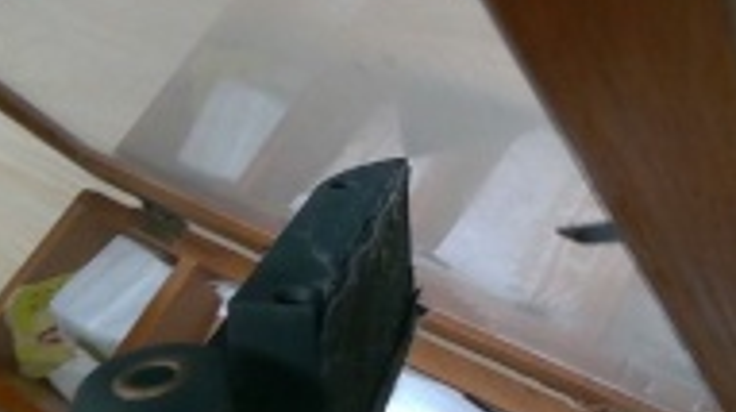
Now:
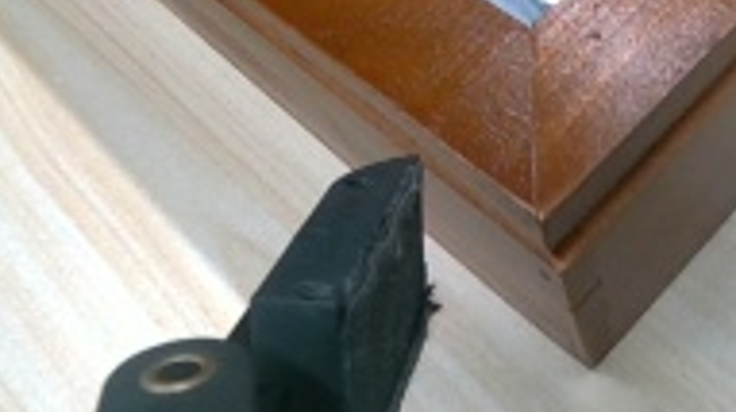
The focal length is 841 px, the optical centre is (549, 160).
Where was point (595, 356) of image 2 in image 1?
out of view
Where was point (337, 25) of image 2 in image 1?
out of view
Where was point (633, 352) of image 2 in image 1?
out of view
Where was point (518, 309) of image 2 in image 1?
out of view
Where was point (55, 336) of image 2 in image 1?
out of view
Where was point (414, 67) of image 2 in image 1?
out of view
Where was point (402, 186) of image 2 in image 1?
on the gripper
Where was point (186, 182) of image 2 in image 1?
out of view
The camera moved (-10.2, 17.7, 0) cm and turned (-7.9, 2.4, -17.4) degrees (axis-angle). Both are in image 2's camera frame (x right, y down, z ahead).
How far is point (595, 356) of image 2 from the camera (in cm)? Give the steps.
Match in image 1: out of view, so can't triangulate
Depth by eye ~ 15.1 cm
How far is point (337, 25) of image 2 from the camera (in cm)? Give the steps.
Match in image 1: out of view, so can't triangulate
Depth by eye ~ 12.2 cm
